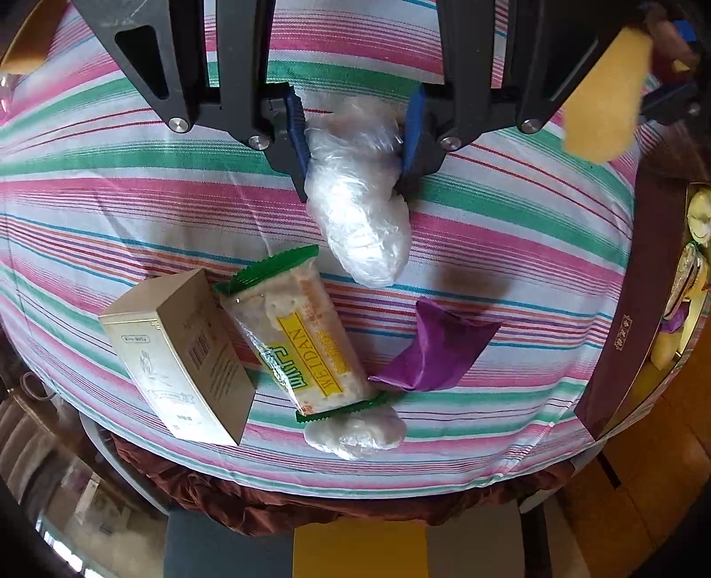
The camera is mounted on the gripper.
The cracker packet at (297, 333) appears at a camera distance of 131 mm.
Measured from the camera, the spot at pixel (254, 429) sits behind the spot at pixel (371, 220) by 93 mm.
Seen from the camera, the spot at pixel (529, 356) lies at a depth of 166 mm.
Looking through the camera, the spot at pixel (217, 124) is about 70 mm away.
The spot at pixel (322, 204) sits 96 mm from the camera.
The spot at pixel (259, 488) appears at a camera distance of 237 mm.
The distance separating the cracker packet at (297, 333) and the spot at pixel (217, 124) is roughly 100 mm.
